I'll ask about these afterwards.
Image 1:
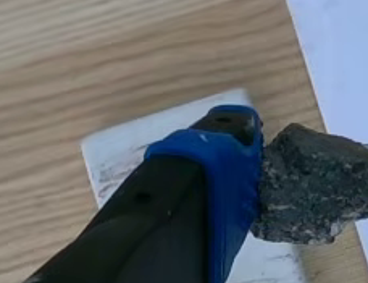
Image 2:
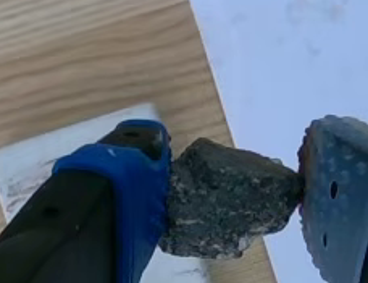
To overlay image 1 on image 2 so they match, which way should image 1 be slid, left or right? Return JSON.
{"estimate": "left"}
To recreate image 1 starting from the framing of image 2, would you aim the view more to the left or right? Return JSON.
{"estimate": "left"}
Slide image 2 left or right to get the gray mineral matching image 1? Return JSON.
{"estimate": "right"}
